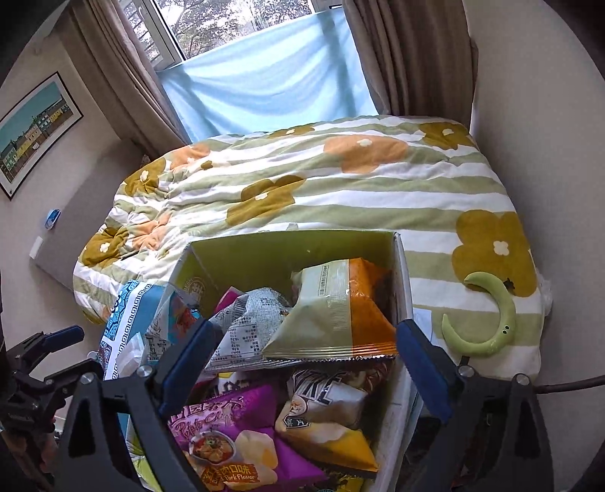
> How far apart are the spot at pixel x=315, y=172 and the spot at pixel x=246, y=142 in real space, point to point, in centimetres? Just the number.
57.8
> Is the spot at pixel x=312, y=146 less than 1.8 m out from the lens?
yes
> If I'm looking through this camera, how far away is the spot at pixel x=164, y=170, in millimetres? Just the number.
1067
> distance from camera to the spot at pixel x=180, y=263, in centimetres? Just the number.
25.0
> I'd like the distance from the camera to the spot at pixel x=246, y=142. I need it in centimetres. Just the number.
109.0
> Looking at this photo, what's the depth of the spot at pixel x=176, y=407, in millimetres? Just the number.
64
